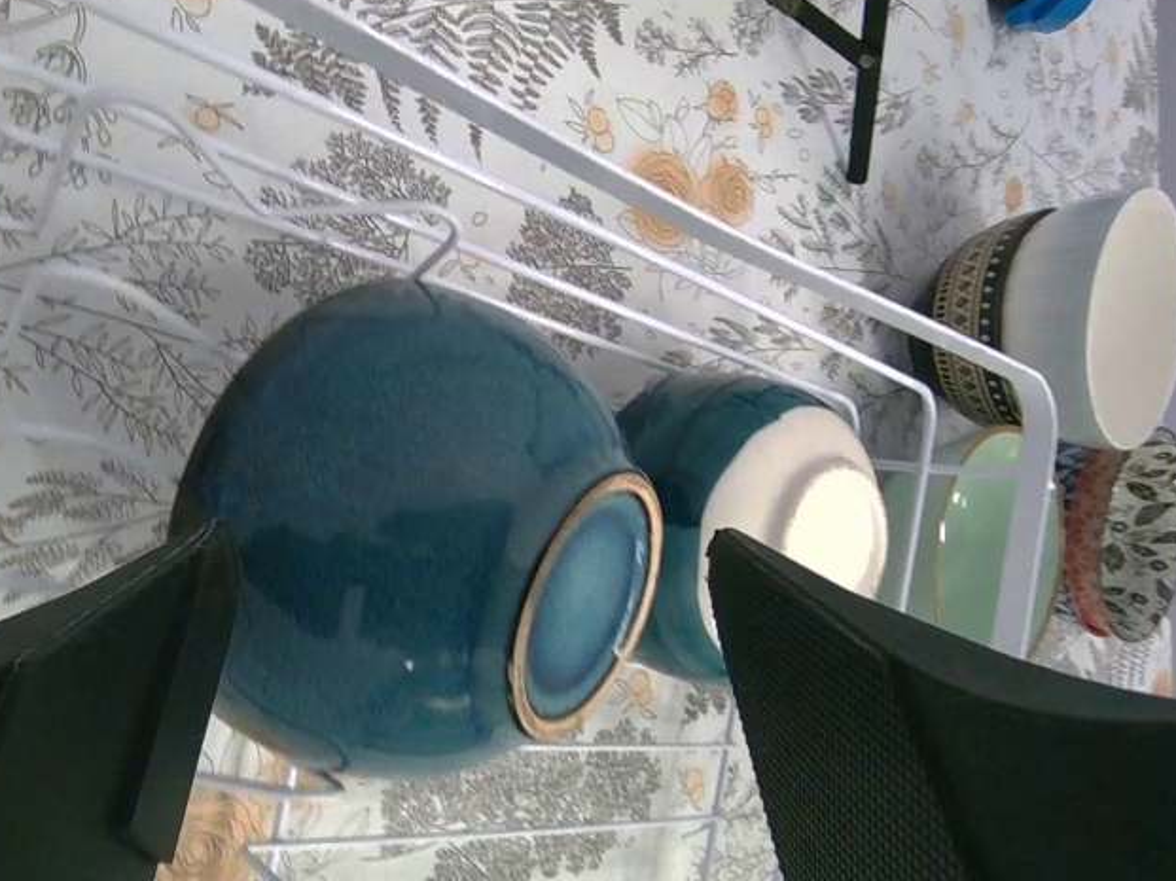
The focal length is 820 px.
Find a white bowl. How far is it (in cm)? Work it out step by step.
Pixel: (1097, 283)
Edge pixels: (1094, 197), (1094, 446)
Span in pixels = 446 - 197 = 249 px
Actual span ≈ 10.8 cm
Depth = focal length · actual span / span in pixels = 820 · 10.8 / 249 = 35.6 cm
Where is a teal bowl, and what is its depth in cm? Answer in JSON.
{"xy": [423, 484], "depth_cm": 15.2}
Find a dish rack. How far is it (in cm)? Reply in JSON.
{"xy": [226, 194], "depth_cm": 24.2}
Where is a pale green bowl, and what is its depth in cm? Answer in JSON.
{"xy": [974, 601], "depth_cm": 40.6}
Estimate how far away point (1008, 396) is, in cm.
37.1
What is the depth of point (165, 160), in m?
0.23
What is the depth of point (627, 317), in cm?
31.7
